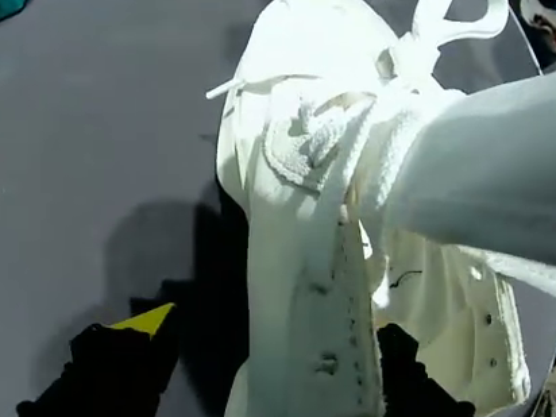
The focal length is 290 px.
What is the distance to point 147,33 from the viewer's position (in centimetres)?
15.0

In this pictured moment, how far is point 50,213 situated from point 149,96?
0.09m

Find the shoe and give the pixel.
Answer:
[308,219]

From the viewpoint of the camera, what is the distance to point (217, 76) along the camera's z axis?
6.11 inches

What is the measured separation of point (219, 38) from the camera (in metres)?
0.16

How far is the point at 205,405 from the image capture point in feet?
0.45

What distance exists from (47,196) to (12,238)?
42 millimetres

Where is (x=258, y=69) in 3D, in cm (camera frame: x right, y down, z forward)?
(-0.9, -7.2, 13.6)

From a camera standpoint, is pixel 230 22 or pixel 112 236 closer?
pixel 112 236

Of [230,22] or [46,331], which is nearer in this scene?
[46,331]

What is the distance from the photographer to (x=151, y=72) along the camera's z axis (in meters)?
0.15

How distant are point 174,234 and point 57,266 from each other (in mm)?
79

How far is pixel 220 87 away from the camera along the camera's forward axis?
153 millimetres

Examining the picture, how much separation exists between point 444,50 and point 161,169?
0.806ft

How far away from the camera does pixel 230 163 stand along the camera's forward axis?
0.14m

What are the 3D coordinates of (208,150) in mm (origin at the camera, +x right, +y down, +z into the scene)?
(-38, -32, 151)

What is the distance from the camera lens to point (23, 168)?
129 mm
